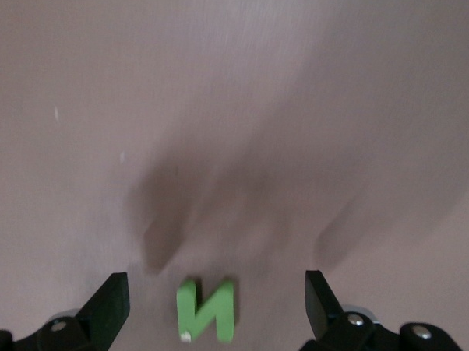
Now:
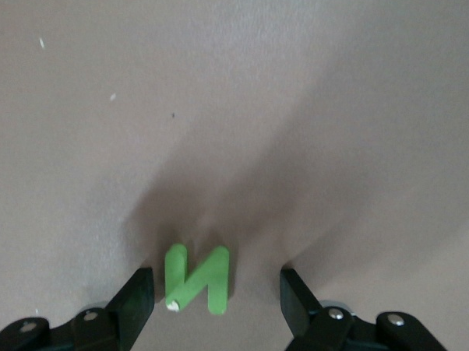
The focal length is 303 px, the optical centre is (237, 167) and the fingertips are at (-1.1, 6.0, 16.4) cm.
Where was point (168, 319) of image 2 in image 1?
[183, 348]
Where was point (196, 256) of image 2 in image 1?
[204, 290]
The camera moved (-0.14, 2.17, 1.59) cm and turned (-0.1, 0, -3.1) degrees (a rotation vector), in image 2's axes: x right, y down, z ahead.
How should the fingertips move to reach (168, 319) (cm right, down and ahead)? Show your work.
In image 1: (183, 348)
Lens distortion: small
With the camera's turn undone = (183, 348) rotated by (0.1, 0, 3.1) degrees = (173, 344)
Shift in y = 344 - 319 = 25 px
Pixels from centre = 344 - 167 = 177 px
Depth = (focal length * move down - pixels from centre * move ahead) / shift = (303 * 2.17 - 177 * 1.59) / 25 = (657.51 - 281.43) / 25 = 376.08 / 25 = 15.0 cm
Right of the camera = (x - centre x) * depth / focal length = (168 - 237) * 15.0 / 303 = -3.4 cm
Down from the camera = (y - centre y) * depth / focal length = (319 - 167) * 15.0 / 303 = 7.5 cm
Offset = (right, down, depth) - fingertips = (-3.4, 7.5, 15.0) - (-1.1, 6.0, 16.4) = (-2.3, 1.5, -1.4) cm
Between the fingers? maybe
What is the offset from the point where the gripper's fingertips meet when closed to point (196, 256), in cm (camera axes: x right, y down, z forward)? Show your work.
In image 1: (204, 290)
Lens distortion: small
With the camera's turn undone = (204, 290) rotated by (0.1, 0, 3.1) degrees = (197, 287)
Shift in y = 287 - 256 = 31 px
Pixels from centre = 287 - 167 = 120 px
Depth = (focal length * move down - pixels from centre * move ahead) / shift = (303 * 2.17 - 120 * 1.59) / 31 = (657.51 - 190.8) / 31 = 466.71 / 31 = 15.1 cm
Right of the camera = (x - centre x) * depth / focal length = (196 - 237) * 15.1 / 303 = -2.0 cm
Down from the camera = (y - centre y) * depth / focal length = (256 - 167) * 15.1 / 303 = 4.4 cm
Offset = (right, down, depth) - fingertips = (-2.0, 4.4, 15.1) - (-1.1, 6.0, 16.4) = (-0.9, -1.6, -1.3) cm
Between the fingers? maybe
